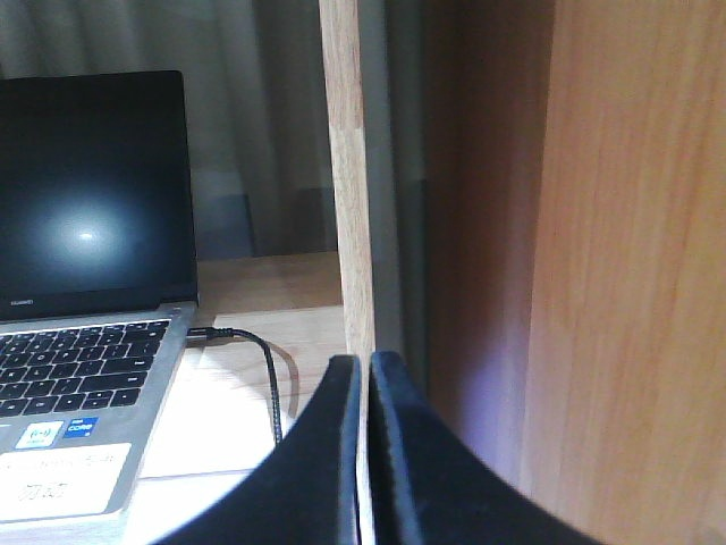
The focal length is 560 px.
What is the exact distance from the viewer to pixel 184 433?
0.389 metres

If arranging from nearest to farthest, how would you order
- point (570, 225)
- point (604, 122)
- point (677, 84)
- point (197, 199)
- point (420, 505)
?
point (420, 505) < point (677, 84) < point (604, 122) < point (570, 225) < point (197, 199)

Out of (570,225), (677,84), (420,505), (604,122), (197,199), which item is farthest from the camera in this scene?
(197,199)

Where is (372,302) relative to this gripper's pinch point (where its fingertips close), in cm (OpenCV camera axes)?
(0.3, -0.3, 20.1)

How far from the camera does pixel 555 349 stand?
0.407 meters

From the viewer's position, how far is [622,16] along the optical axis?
299 millimetres

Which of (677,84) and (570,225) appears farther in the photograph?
(570,225)

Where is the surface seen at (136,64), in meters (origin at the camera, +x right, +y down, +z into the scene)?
(-0.249, -0.206, 0.610)

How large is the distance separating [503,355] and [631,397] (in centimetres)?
16.0

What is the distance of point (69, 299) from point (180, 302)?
100 mm

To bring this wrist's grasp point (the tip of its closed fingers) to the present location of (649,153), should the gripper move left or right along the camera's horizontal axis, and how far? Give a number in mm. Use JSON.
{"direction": "right", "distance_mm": 147}

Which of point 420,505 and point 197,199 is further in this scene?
point 197,199

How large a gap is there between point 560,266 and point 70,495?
335 mm

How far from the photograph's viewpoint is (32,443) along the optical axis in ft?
1.218

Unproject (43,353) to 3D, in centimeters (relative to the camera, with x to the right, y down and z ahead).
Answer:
(-26.5, 8.1, 46.2)

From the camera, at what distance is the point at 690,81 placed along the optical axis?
0.268 metres

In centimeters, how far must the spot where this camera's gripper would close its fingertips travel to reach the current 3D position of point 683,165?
23.4

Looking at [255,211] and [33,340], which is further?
[255,211]

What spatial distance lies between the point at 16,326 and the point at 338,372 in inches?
19.71

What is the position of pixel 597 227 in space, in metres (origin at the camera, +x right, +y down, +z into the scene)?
(0.138, -0.016, 0.342)

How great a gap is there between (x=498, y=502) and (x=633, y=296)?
296 mm

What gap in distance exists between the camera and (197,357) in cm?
46.3

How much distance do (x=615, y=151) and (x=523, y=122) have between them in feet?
0.320

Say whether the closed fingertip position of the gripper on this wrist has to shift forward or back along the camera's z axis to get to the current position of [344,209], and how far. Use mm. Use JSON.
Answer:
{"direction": "forward", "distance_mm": 181}

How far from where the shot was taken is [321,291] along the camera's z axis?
55.9 centimetres

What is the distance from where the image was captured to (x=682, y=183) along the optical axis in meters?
0.283

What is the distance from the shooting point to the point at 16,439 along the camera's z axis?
1.232ft
